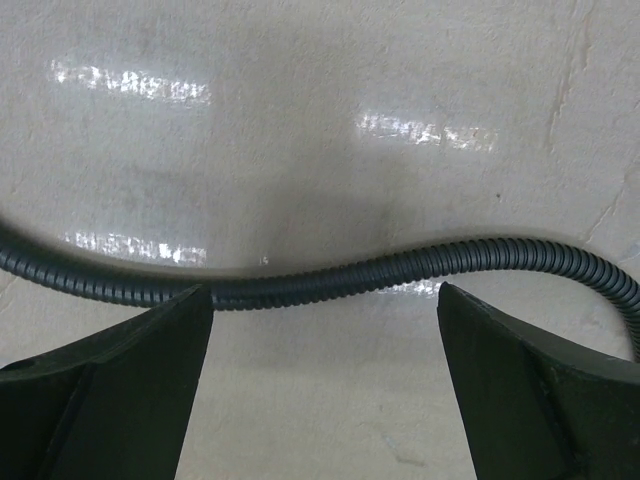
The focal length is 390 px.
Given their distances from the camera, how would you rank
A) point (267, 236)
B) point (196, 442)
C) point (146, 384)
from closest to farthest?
point (146, 384) → point (267, 236) → point (196, 442)

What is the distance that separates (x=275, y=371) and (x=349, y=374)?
36mm

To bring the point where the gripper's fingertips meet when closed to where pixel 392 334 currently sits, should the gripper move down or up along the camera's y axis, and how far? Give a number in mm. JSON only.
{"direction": "down", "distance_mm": 24}

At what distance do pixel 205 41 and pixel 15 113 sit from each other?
7.9cm

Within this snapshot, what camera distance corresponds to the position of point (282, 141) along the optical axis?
157mm

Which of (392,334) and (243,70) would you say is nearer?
(243,70)

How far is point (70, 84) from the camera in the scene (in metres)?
0.147

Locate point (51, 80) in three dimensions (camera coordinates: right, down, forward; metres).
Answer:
(-0.104, -0.062, 0.147)

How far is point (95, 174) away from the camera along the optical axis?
158 mm

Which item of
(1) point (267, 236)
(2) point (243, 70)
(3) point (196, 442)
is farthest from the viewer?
(3) point (196, 442)

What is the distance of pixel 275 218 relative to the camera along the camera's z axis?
0.167m

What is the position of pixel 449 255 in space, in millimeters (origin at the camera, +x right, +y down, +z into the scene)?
(52, 4, 169)

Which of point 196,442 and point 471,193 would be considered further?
point 196,442

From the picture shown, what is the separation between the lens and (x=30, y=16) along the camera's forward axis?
0.458 ft

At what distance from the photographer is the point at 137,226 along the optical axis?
16.6 centimetres

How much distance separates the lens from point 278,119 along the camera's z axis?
15.4 cm

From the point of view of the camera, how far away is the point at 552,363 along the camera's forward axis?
77mm

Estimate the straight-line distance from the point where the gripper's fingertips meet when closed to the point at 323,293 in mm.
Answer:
22

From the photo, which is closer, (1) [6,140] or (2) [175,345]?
(2) [175,345]

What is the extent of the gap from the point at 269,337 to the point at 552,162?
0.479ft

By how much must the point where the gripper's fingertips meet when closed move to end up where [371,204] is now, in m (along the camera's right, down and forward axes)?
(0.020, -0.035, 0.017)

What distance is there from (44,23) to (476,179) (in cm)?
17.4

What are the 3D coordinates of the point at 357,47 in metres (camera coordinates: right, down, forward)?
(0.011, -0.075, 0.147)

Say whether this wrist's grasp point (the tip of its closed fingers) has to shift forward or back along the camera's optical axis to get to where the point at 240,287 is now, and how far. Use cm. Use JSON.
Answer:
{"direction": "forward", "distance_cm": 2.1}

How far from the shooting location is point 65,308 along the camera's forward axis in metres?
0.177

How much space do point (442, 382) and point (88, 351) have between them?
164 mm

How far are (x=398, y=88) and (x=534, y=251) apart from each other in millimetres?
91
